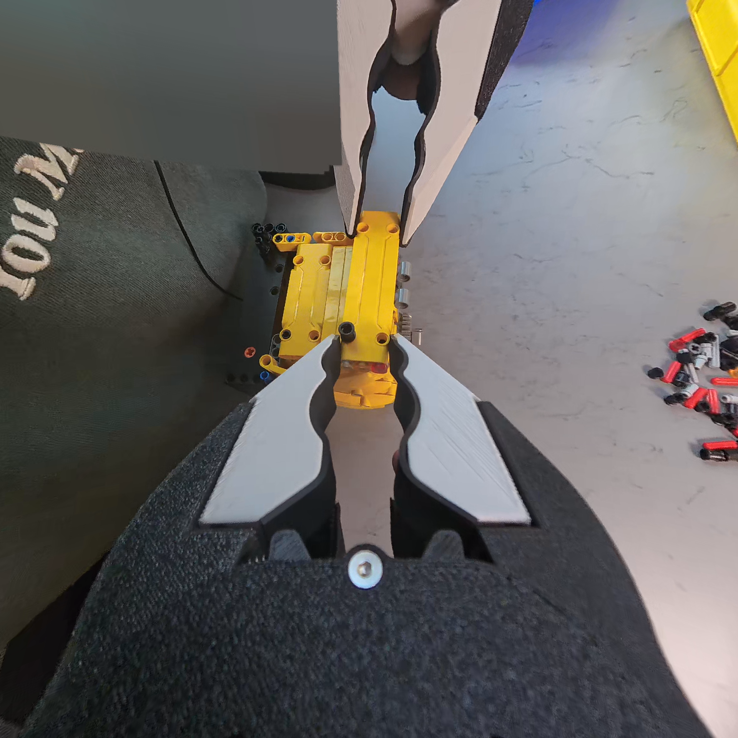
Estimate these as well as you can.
[request] How far away from the viewer does the black pin at x=347, y=330 sit?
[reply] roughly 147 millimetres
[request] Next, the distance between the black pin at x=347, y=330 and the model at x=371, y=279.
[reply] roughly 31 millimetres
[request] What's the z-distance of pixel x=8, y=569 from the camera?
[reply] roughly 132 millimetres
[request] quick q: pixel x=474, y=323 farther from cam than the model at x=371, y=279? Return a boolean.
[reply] true
[request] What's the length of the vector from pixel x=660, y=138 to pixel x=474, y=323?
[reply] roughly 235 millimetres
[request] Relative to the camera, is pixel x=688, y=588 nearer than pixel x=660, y=138? Return a boolean.
[reply] true
[request] How far are pixel x=674, y=532 and pixel x=626, y=407 from each other?
[reply] roughly 75 millimetres
[request] Find the depth of pixel x=626, y=407.
[reply] roughly 207 millimetres
